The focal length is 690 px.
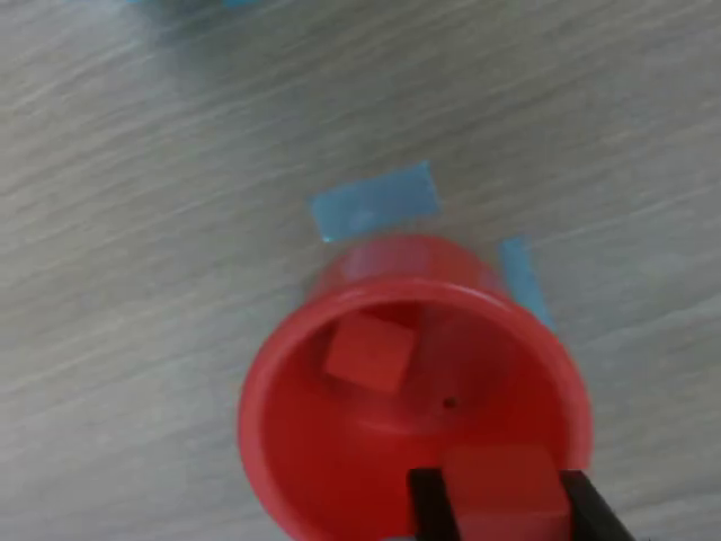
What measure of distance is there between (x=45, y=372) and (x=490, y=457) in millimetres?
189

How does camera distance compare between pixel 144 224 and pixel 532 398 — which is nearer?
pixel 532 398

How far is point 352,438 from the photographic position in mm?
255

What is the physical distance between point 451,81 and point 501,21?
0.024 metres

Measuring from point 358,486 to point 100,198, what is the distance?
0.135 metres

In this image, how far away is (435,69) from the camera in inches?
8.89

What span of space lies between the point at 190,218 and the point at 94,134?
0.042 m

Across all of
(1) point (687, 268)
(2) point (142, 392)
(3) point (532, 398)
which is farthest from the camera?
(2) point (142, 392)

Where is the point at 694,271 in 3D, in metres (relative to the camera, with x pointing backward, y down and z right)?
(-0.244, -0.001, 0.117)

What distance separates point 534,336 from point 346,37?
0.115m

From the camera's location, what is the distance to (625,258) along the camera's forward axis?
0.244 meters

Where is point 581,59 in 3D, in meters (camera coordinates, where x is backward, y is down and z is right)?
(-0.223, -0.068, 0.071)

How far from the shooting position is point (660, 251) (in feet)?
0.795

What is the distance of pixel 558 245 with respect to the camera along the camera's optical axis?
9.57 inches

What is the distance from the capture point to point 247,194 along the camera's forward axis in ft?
0.796

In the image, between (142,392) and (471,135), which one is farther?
(142,392)

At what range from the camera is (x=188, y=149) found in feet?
0.782

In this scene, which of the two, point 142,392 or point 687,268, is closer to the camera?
point 687,268

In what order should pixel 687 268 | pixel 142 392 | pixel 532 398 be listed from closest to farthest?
pixel 532 398
pixel 687 268
pixel 142 392

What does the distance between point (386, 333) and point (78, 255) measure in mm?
118

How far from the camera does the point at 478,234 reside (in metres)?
0.243

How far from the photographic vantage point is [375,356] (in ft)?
0.741

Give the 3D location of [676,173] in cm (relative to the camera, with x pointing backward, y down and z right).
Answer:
(-23.3, -3.3, 10.6)
